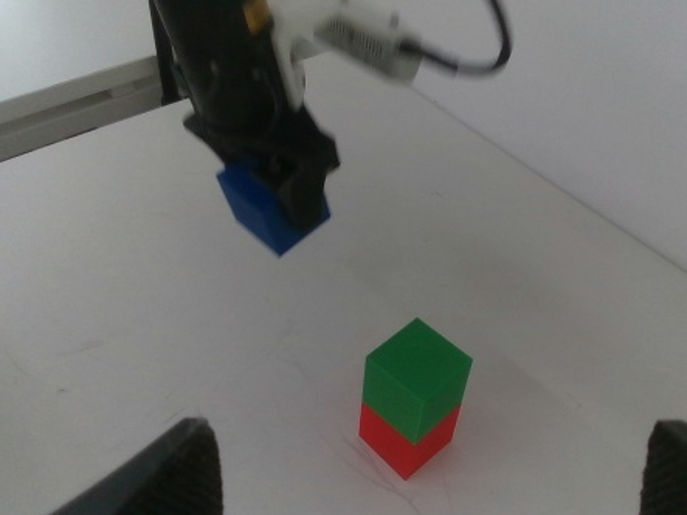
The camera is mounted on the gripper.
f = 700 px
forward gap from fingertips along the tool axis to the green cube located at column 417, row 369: 11.3 inches
